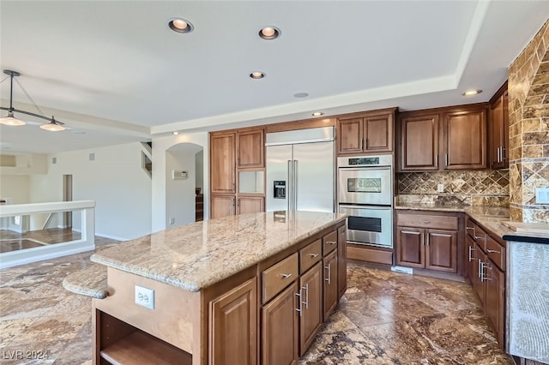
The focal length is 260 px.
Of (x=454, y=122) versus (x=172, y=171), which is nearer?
(x=454, y=122)

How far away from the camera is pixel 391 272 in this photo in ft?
11.6

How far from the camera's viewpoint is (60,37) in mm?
2029

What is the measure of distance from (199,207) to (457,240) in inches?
228

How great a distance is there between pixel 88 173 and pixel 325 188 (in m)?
6.47

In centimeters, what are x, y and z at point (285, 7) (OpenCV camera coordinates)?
(7, -113, 170)

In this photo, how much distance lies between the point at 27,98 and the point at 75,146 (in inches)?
153

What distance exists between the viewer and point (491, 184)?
3537mm

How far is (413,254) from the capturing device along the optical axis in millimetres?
3471

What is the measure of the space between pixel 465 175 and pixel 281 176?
2620mm

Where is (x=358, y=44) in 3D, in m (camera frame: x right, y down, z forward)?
(0.69, -1.13, 2.16)

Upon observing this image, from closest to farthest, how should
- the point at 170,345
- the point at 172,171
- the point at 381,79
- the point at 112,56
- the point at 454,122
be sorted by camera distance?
the point at 170,345 → the point at 112,56 → the point at 381,79 → the point at 454,122 → the point at 172,171

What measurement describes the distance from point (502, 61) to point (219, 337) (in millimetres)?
2927

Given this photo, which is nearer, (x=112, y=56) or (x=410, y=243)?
(x=112, y=56)

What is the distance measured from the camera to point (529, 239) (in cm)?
167

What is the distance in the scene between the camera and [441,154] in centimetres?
355

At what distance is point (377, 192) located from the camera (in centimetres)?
362

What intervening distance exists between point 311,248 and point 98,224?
6.76m

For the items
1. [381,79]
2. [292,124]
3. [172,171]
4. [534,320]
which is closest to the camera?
[534,320]

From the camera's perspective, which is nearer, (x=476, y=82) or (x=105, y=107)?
(x=476, y=82)

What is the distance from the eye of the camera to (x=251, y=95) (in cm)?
342

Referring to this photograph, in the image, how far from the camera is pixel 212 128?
15.8 feet

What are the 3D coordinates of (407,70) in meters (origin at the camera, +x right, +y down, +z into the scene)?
(1.34, -1.13, 2.65)
